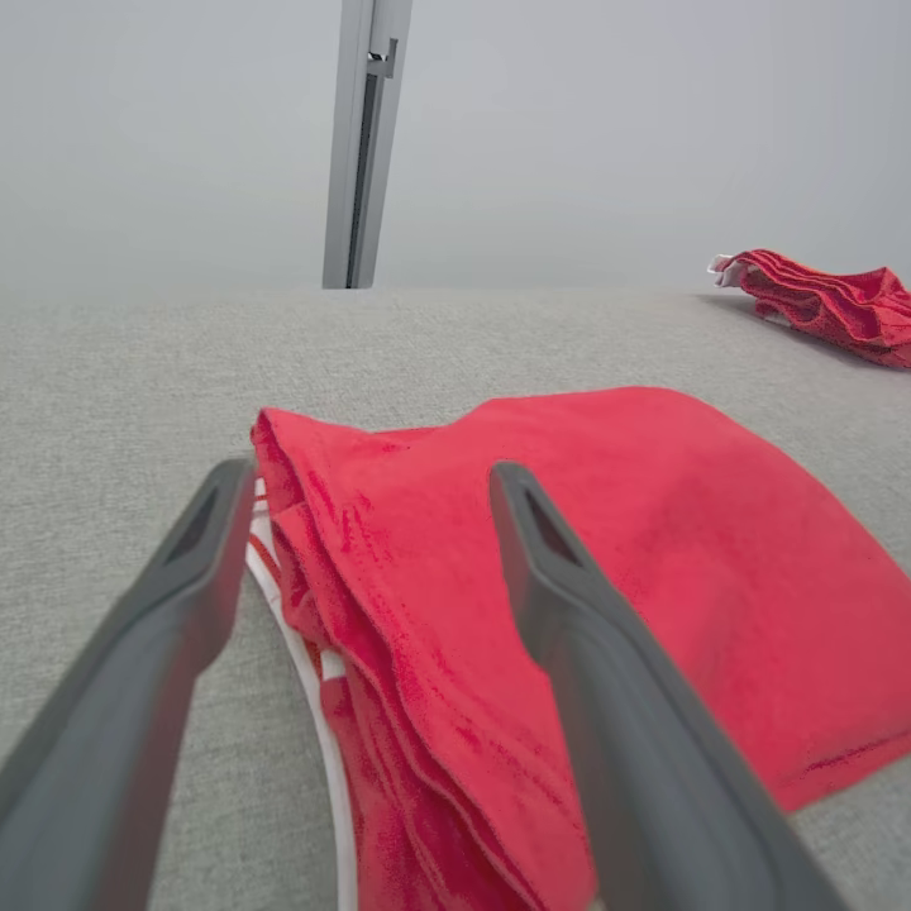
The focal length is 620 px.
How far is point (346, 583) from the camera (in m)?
0.153
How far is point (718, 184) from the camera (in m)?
0.824
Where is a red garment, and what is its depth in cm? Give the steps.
Location: (861, 311)
Edge pixels: (854, 352), (889, 268)
Size in the image = √((889 - 854)² + (352 - 268)²) = 91 px
Actual size ≈ 5.9 cm
Distance = focal length × actual size / size in the image = 620 × 5.9 / 91 = 40.2 cm
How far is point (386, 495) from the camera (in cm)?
18.9
